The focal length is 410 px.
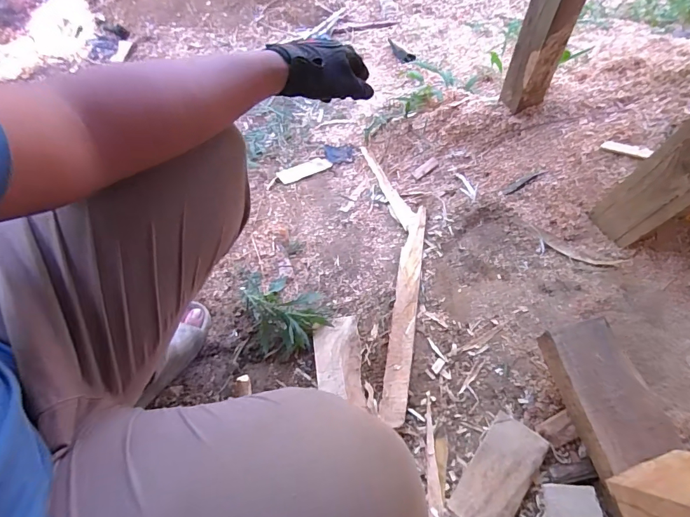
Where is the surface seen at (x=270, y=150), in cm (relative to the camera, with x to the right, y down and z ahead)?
(-22.2, -33.3, 128.0)

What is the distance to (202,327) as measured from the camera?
828 mm

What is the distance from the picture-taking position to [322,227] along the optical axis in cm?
104.3

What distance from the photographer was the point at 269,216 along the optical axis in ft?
3.49

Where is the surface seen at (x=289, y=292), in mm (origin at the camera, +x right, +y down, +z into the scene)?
(-117, 73, 897)

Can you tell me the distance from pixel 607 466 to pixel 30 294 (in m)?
0.74

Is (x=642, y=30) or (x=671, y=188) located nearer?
(x=671, y=188)

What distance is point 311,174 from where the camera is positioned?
122.4cm

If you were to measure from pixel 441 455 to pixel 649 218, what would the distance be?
578 millimetres

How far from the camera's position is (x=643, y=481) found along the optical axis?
0.49m

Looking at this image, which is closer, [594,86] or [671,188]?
[671,188]

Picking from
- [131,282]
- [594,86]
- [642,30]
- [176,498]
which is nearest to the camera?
[176,498]

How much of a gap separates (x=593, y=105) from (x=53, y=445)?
3.889 ft

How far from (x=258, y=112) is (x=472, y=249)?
2.778 feet

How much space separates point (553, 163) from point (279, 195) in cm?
71.1

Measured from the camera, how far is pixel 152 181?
44.9 cm

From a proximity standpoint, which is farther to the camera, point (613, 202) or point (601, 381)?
point (613, 202)

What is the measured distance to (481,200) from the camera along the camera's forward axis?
38.99 inches

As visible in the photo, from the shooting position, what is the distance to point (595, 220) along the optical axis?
2.779 feet

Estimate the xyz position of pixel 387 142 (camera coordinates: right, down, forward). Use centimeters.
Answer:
(12.8, -33.9, 118.0)

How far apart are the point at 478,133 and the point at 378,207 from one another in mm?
337

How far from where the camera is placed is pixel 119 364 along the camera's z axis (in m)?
0.48

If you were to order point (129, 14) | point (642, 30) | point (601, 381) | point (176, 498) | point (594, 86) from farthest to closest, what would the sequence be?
point (129, 14) → point (642, 30) → point (594, 86) → point (601, 381) → point (176, 498)
